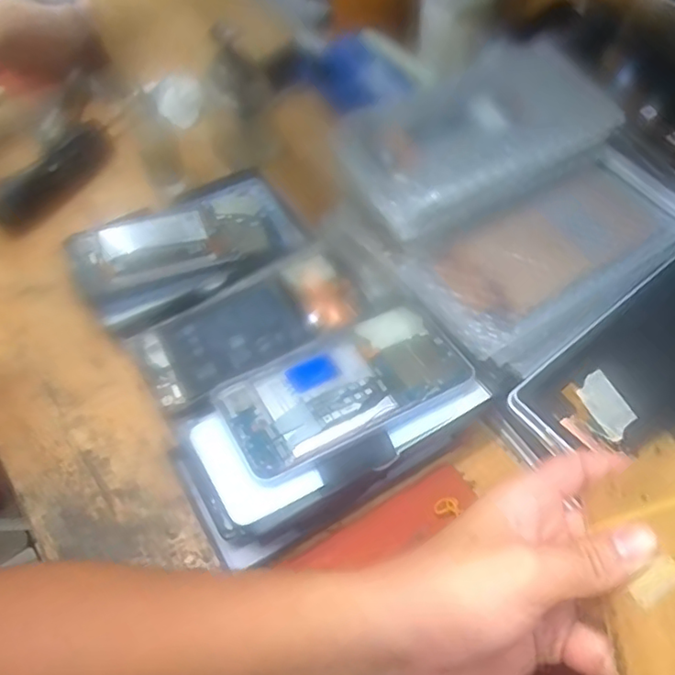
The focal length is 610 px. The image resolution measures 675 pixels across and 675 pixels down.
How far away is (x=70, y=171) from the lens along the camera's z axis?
1.845 ft

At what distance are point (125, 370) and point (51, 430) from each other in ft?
0.204

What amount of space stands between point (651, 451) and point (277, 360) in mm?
221

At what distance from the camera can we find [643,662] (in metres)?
0.237

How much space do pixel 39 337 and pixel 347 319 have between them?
0.767ft

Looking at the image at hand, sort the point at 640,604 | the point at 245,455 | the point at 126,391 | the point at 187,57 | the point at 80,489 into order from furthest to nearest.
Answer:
the point at 187,57
the point at 126,391
the point at 80,489
the point at 245,455
the point at 640,604

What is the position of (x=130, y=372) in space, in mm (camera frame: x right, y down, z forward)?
(-148, 25, 437)

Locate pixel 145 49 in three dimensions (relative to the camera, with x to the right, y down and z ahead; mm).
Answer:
(-211, -317, 673)

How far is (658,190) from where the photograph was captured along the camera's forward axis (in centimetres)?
40.6

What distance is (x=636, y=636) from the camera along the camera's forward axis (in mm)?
244

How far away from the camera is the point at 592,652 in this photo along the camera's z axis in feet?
0.851

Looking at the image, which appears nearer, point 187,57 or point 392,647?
point 392,647

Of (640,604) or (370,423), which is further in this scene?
(370,423)

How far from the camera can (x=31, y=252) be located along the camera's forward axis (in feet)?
1.656

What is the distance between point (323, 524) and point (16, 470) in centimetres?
20.1

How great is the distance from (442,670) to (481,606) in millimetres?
37

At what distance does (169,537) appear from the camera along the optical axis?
37.6cm

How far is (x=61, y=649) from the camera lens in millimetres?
271

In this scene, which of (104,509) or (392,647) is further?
(104,509)

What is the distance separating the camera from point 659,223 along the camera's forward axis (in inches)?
15.78

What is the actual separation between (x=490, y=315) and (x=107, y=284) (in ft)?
0.926

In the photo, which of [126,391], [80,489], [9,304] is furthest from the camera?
[9,304]

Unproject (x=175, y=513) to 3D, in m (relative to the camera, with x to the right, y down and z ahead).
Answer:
(-0.102, 0.110, 0.384)
